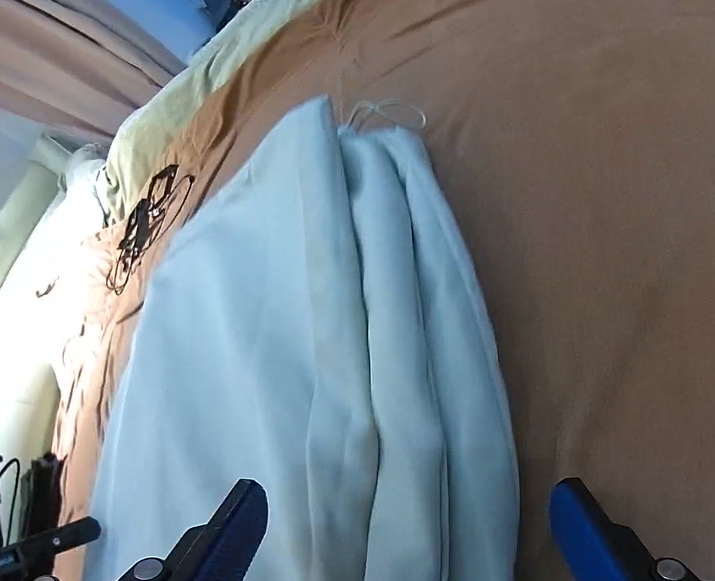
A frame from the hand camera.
Which one's nearer, the point at (513, 80) or the point at (80, 512)? point at (513, 80)
Checking: how far is the point at (576, 251) from my camera right now? Measure in centimetres. 14.6
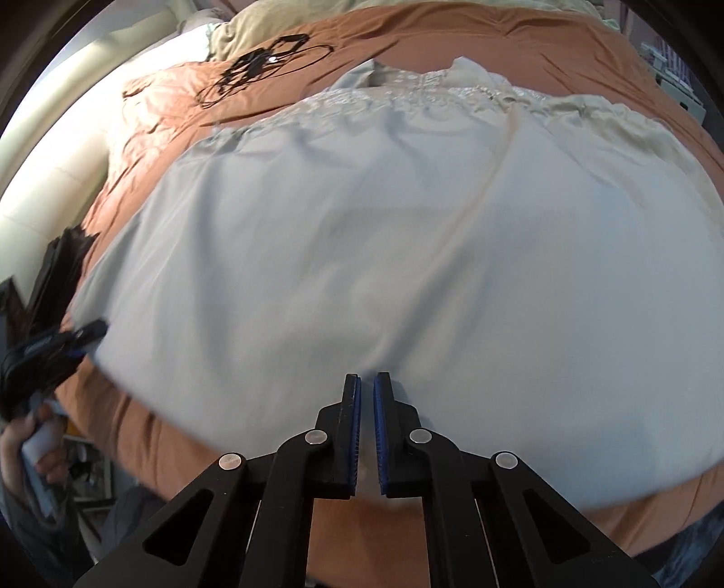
Which one's nearer, the point at (268, 243) or the point at (583, 360)? point at (583, 360)
Checking: how far is the point at (218, 346) from my camera right now? Measure in centimetres. 14.5
